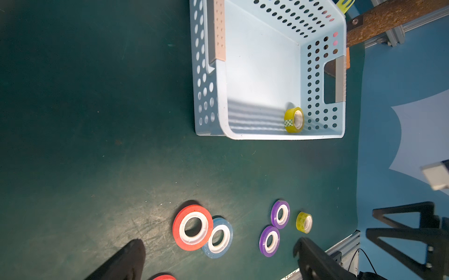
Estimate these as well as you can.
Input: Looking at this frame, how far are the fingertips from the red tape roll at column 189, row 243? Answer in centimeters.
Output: 13.6
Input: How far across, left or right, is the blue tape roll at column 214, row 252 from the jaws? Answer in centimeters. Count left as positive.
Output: 1.1
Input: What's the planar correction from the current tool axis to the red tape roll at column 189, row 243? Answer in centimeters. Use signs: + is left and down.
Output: [4.3, 11.0]
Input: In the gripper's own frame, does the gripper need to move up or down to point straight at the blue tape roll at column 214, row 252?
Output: down
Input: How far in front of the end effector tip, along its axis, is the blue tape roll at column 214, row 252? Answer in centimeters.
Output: 8.0
